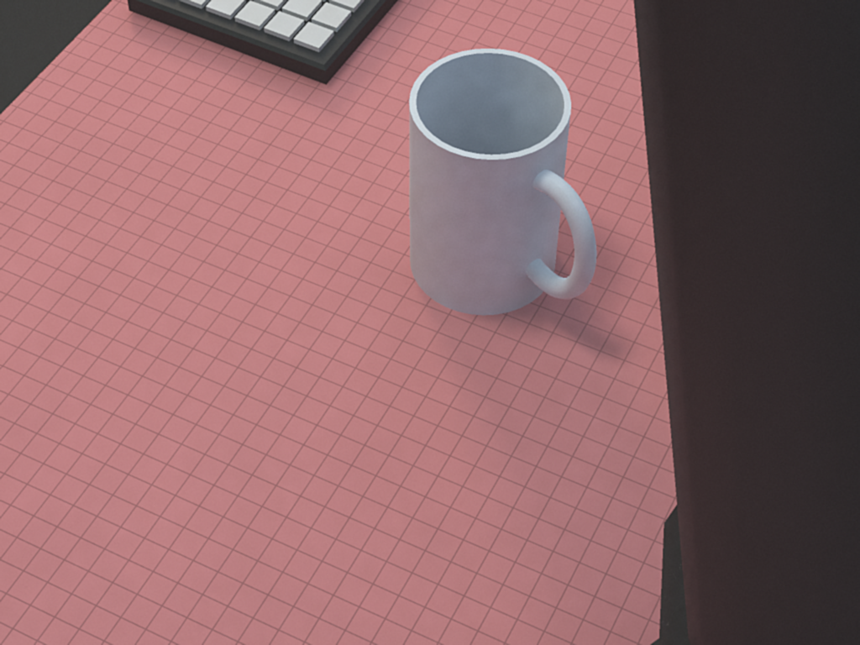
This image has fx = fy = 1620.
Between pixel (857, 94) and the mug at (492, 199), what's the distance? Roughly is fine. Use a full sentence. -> The estimated distance from the mug at (492, 199) to pixel (857, 94) is 0.43 m.
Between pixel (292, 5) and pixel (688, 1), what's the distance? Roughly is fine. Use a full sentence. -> The estimated distance from pixel (688, 1) to pixel (292, 5) is 0.63 m.
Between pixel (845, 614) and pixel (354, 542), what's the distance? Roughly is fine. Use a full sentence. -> The estimated distance from pixel (354, 542) to pixel (845, 614) is 0.30 m.
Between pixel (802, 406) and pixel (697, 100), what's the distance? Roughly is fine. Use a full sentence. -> The estimated distance from pixel (697, 100) to pixel (802, 406) is 0.09 m.
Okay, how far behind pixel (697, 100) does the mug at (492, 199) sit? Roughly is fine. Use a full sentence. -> Depth-wise, the mug at (492, 199) exceeds pixel (697, 100) by 0.40 m.
